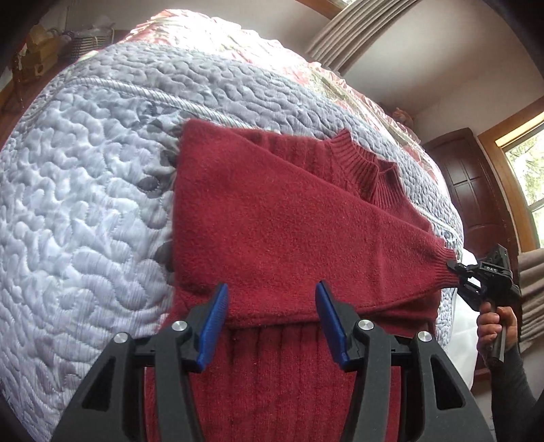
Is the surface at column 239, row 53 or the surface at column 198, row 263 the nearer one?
surface at column 198, row 263
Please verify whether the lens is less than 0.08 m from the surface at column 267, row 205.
No
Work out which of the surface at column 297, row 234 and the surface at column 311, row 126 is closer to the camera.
surface at column 297, row 234
